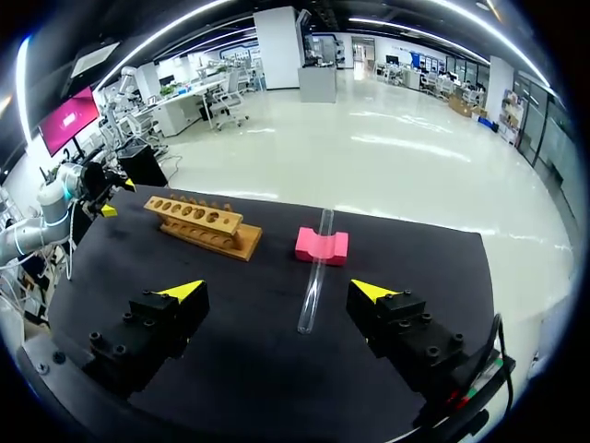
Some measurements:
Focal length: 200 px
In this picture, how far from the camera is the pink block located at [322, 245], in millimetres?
304 millimetres

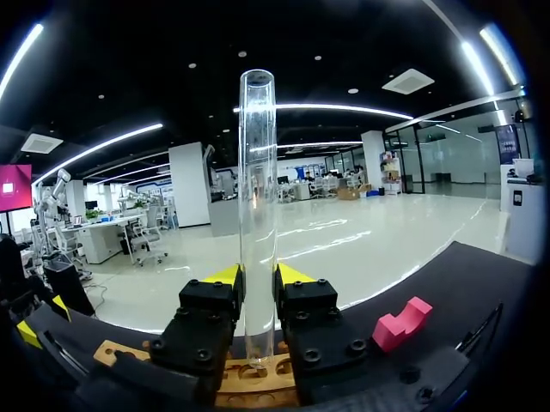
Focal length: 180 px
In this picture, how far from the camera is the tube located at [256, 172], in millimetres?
95 millimetres

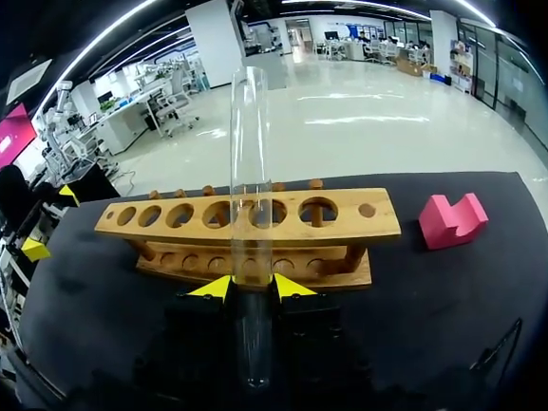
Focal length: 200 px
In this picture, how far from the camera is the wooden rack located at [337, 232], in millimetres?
99 millimetres

